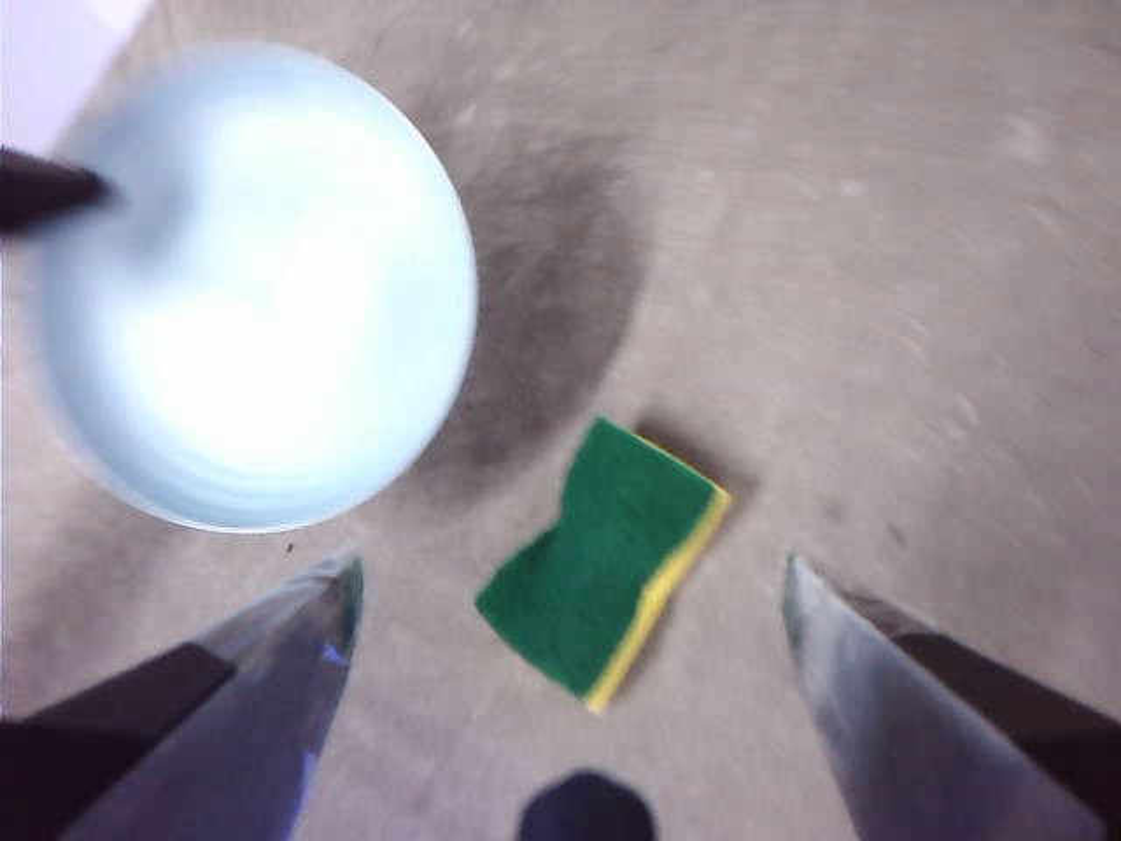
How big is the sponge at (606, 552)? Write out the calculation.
Real size ≈ 10.0 cm
Edge pixels: (532, 665), (672, 455)
Size in the image = √((672 - 532)² + (665 - 455)²) = 252 px
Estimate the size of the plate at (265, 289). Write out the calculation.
Real size ≈ 17.9 cm
Edge pixels: (225, 46), (280, 530)
Size in the image = √((280 - 225)² + (530 - 46)²) = 487 px
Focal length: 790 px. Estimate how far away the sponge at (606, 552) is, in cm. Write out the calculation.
Distance from the camera = focal length · real size / size in the image = 790 · 10.0 / 252 = 31.3 cm
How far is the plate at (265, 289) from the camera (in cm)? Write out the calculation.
Distance from the camera = focal length · real size / size in the image = 790 · 17.9 / 487 = 29.0 cm
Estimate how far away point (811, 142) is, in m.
0.39
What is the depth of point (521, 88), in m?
0.49
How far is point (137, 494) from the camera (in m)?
0.29
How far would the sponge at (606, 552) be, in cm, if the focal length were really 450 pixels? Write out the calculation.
Distance from the camera = focal length · real size / size in the image = 450 · 10.0 / 252 = 17.9 cm
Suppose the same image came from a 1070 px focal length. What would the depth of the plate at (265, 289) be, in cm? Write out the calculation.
Distance from the camera = focal length · real size / size in the image = 1070 · 17.9 / 487 = 39.3 cm
